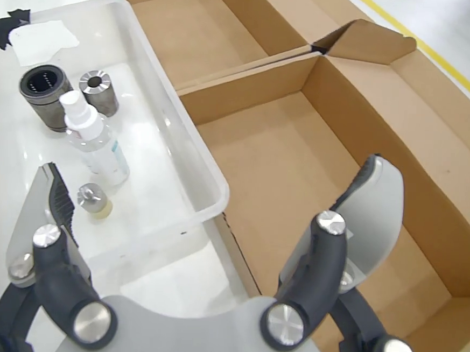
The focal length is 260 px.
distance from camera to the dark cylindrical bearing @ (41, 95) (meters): 0.279
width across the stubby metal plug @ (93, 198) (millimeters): 24
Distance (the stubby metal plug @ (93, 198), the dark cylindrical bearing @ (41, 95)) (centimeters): 13.1
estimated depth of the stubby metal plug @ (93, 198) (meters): 0.249
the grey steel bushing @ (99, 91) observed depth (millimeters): 308
